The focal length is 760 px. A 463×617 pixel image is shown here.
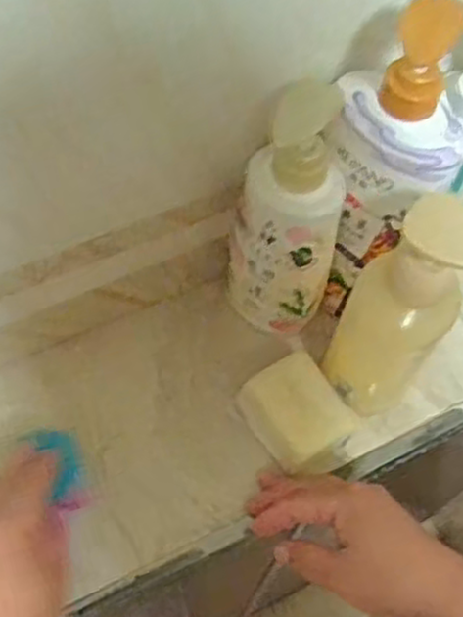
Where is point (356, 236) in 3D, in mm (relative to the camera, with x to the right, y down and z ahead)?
(87, -50, 538)

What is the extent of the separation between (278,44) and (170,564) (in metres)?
0.340

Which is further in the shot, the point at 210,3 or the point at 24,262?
the point at 24,262

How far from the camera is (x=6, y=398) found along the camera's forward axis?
57.0 centimetres

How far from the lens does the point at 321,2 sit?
0.438 metres

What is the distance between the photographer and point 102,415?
57.4 cm

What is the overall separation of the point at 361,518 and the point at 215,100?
26.4 cm

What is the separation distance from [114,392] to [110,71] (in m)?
0.264

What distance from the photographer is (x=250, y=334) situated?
60.9 cm

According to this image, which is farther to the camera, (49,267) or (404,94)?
(49,267)

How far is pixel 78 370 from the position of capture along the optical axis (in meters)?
0.593

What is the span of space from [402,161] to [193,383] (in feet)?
0.767

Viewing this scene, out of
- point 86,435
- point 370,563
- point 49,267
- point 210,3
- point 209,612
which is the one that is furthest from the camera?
point 209,612

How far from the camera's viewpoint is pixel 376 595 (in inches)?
17.36

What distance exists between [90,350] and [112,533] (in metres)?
0.152

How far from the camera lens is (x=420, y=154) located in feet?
1.502

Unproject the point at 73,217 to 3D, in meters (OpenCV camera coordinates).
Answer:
(-0.100, -0.057, 0.483)

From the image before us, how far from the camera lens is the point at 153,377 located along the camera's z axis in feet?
1.943

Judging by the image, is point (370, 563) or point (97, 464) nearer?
point (370, 563)

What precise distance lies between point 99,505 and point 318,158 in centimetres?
28.2

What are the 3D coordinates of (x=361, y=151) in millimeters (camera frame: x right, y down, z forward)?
(81, -97, 483)

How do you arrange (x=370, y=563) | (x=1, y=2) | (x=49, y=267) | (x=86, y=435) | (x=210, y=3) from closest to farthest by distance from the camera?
1. (x=1, y=2)
2. (x=210, y=3)
3. (x=370, y=563)
4. (x=49, y=267)
5. (x=86, y=435)

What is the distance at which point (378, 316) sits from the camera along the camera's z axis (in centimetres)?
49.1
